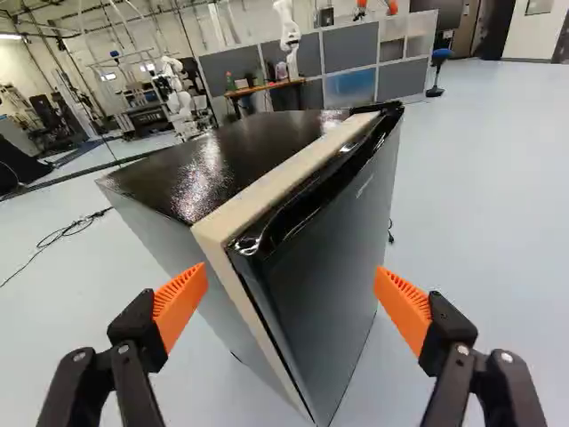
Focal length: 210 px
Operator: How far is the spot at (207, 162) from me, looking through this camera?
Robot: Around 35.2 cm.
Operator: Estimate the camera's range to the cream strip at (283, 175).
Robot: Around 26.8 cm.
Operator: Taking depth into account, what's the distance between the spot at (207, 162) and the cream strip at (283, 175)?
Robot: Around 16.0 cm.
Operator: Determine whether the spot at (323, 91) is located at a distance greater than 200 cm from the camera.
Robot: Yes.
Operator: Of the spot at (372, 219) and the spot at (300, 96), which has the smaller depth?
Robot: The spot at (372, 219).
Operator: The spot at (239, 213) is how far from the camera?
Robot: Around 21.4 cm.
